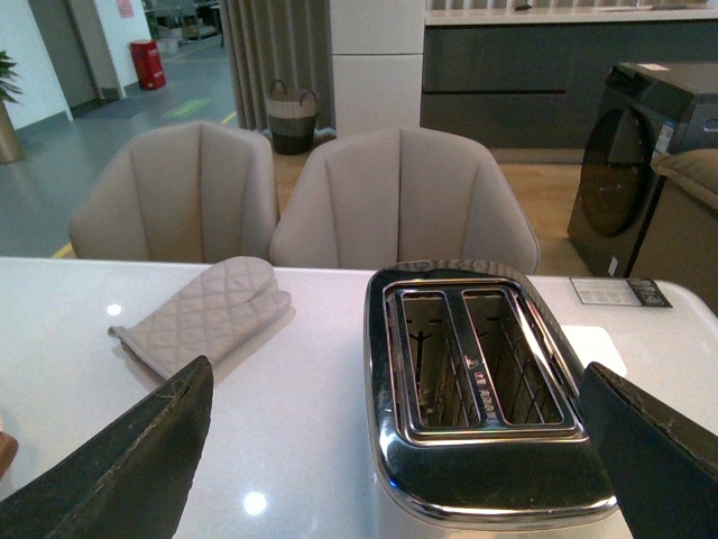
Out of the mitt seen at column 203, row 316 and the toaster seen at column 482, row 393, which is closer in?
toaster

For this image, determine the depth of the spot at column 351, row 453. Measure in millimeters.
475

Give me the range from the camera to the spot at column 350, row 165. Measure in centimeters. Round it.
87

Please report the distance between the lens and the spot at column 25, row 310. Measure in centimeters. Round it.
69

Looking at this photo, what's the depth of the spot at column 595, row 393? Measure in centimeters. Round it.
9

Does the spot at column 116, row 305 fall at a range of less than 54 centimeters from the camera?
No.

